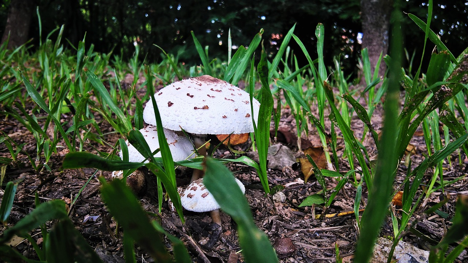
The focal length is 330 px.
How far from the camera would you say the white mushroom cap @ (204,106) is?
32.0 centimetres
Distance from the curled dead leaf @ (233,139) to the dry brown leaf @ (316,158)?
11.4 centimetres
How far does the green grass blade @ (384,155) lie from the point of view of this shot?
14.8 centimetres
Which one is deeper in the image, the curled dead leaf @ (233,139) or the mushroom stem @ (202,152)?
the curled dead leaf
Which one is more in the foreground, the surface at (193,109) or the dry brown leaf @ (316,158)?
the surface at (193,109)
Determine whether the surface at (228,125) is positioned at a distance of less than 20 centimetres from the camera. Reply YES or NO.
NO
